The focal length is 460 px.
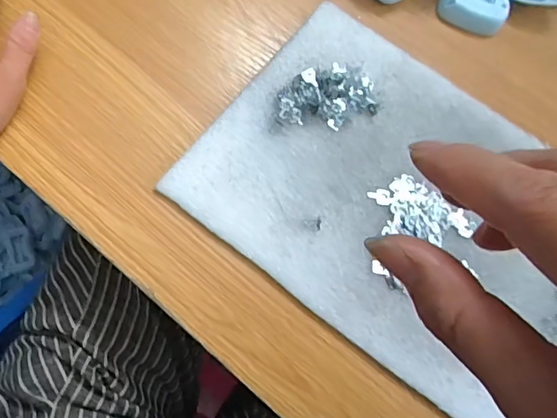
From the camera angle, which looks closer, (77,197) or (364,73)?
(77,197)

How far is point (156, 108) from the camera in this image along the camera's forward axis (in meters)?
0.34

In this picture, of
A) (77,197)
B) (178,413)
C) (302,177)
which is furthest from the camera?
(178,413)

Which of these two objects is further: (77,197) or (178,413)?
(178,413)

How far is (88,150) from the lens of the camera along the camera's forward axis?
318 millimetres

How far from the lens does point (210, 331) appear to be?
311 millimetres

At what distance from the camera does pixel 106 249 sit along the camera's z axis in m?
0.31

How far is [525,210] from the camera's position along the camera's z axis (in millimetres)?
118

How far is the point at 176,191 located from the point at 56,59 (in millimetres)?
143

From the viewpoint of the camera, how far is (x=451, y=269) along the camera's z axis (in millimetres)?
137

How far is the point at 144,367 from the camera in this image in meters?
0.40

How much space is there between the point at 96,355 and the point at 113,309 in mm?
38

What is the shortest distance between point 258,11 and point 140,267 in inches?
8.96

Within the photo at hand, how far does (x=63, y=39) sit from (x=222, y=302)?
23.5 centimetres

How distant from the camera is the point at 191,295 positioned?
12.33 inches

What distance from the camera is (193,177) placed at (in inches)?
12.81

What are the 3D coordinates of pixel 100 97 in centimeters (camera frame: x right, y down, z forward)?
(-13.5, -8.4, 32.6)

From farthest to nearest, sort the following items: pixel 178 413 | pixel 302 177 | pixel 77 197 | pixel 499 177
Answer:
pixel 178 413 → pixel 302 177 → pixel 77 197 → pixel 499 177

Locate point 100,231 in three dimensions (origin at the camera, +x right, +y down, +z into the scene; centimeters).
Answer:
(-12.5, 1.6, 31.0)

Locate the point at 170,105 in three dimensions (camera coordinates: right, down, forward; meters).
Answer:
(-0.084, -0.079, 0.339)

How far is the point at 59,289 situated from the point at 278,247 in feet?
0.68

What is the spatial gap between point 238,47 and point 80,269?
0.763 ft

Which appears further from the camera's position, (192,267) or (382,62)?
(382,62)
